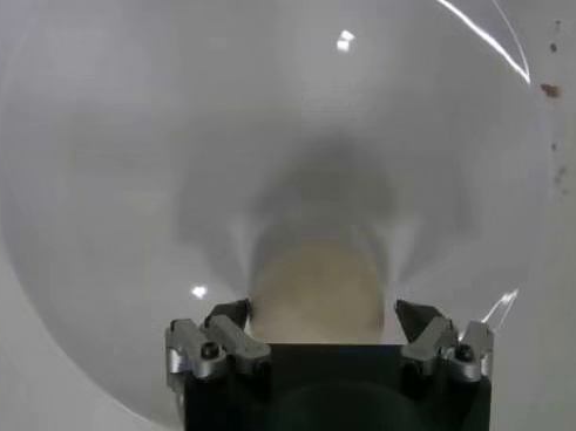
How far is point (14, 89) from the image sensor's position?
8.64 inches

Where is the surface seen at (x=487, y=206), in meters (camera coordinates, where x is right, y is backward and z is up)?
(0.132, -0.247, 0.006)

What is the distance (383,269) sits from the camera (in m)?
0.246

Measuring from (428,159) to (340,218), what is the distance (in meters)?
0.067

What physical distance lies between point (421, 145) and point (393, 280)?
0.089 metres

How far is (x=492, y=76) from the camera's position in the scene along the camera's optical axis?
0.234m

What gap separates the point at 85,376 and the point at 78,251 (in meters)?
0.077

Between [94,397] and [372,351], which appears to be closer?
[372,351]

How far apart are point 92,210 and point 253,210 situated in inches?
3.74

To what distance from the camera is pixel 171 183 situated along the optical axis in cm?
23.5

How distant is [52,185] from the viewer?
0.748 feet

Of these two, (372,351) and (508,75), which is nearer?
(372,351)

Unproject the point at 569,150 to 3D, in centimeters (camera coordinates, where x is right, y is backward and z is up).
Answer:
(19.4, -25.4, 4.5)

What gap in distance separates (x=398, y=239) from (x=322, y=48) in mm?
127

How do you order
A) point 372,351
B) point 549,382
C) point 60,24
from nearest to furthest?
point 372,351 < point 60,24 < point 549,382

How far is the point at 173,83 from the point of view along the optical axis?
22.2cm

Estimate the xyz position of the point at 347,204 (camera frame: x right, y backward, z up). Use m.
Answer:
(0.038, -0.243, 0.007)

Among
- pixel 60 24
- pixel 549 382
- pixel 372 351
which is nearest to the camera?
pixel 372 351

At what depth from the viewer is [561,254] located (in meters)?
0.256

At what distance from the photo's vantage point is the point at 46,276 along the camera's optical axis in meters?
0.230

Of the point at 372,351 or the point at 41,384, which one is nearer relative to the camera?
the point at 372,351

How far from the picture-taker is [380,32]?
223mm

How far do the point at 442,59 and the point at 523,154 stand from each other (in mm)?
83
